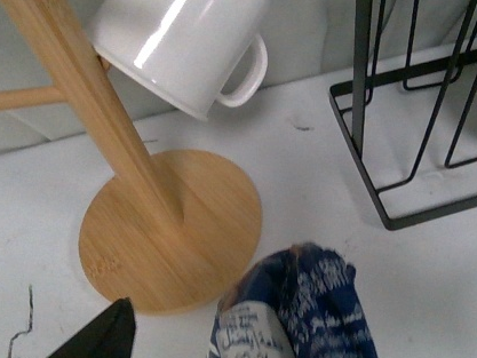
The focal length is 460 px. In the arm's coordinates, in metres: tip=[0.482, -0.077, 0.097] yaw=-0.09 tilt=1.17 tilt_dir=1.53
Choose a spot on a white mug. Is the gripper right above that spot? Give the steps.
White mug: at (177, 22)
Going straight down, the gripper lands at: (300, 303)
Error right in the picture ≈ -0.046 m
Error up in the picture ≈ 0.135 m
Picture right, in the arm's axes = (cos(yaw), sin(yaw)) = (cos(-0.09), sin(-0.09)) = (0.996, -0.090)
Picture up, in the arm's axes = (-sin(yaw), cos(yaw)) = (0.090, 0.996)
Move = error right · picture right + error up · picture up = -0.046 · (0.996, -0.090) + 0.135 · (0.090, 0.996) = (-0.034, 0.139) m
New position = tip + move = (0.482, -0.077) + (-0.034, 0.139) = (0.448, 0.062) m
Distance to move = √((-0.034)² + 0.139²) = 0.143 m
Lined up (within 0.02 m)? 0.143 ≥ 0.02, so no
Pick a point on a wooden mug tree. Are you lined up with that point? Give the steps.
Wooden mug tree: at (171, 231)
Going straight down, the gripper lands at: (300, 303)
Error right in the picture ≈ -0.084 m
Error up in the picture ≈ 0.122 m
Picture right, in the arm's axes = (cos(yaw), sin(yaw)) = (cos(-0.09), sin(-0.09)) = (0.996, -0.090)
Picture up, in the arm's axes = (-sin(yaw), cos(yaw)) = (0.090, 0.996)
Move = error right · picture right + error up · picture up = -0.084 · (0.996, -0.090) + 0.122 · (0.090, 0.996) = (-0.073, 0.129) m
New position = tip + move = (0.482, -0.077) + (-0.073, 0.129) = (0.409, 0.052) m
Distance to move = √((-0.073)² + 0.129²) = 0.148 m
Lined up (within 0.02 m)? 0.148 ≥ 0.02, so no
